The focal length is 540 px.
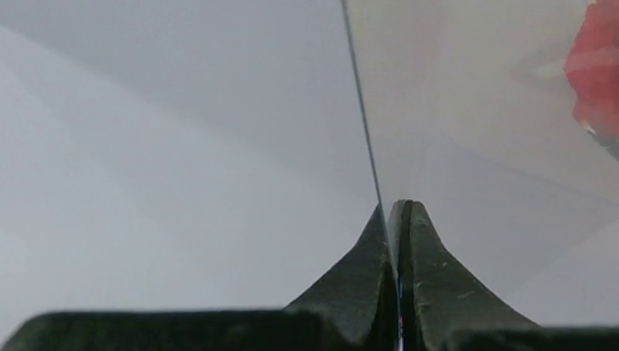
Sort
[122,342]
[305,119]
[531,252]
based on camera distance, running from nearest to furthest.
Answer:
[122,342] → [531,252] → [305,119]

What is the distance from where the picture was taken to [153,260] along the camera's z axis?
0.77 metres

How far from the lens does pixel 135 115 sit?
0.84 metres

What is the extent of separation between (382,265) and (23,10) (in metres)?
0.99

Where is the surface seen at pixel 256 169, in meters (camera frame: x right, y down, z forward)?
(-0.070, -0.009, 0.776)

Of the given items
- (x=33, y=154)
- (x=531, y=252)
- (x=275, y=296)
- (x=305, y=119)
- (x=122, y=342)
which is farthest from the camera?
(x=33, y=154)

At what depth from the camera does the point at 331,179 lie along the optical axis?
2.458ft

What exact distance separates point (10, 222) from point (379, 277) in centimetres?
85.0

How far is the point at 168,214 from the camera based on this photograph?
0.79m

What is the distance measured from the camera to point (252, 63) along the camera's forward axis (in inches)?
32.50

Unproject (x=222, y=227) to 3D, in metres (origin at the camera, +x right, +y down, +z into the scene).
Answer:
(-0.113, 0.069, 0.764)

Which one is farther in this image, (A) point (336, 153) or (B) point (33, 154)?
(B) point (33, 154)

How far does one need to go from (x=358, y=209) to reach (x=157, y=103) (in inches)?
13.43

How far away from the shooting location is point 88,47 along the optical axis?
88.8 centimetres

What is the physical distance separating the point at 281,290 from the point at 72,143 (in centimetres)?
38.1

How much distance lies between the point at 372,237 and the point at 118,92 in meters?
0.81

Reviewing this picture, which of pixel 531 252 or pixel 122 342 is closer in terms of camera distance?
pixel 122 342

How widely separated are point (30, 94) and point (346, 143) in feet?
1.59

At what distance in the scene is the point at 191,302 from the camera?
0.74 metres

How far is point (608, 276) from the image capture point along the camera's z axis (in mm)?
631

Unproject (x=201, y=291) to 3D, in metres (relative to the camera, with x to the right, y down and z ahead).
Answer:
(-0.136, 0.149, 0.746)

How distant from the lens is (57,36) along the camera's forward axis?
90.4 centimetres

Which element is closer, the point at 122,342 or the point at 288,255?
the point at 122,342
